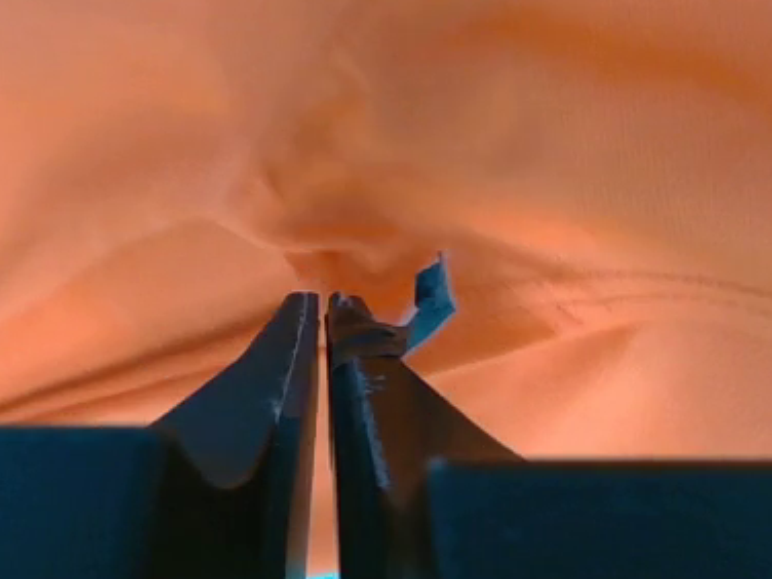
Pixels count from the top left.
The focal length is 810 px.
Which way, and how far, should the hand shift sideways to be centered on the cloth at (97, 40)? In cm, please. Left: 5 cm
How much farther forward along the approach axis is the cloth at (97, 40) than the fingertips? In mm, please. 62 mm
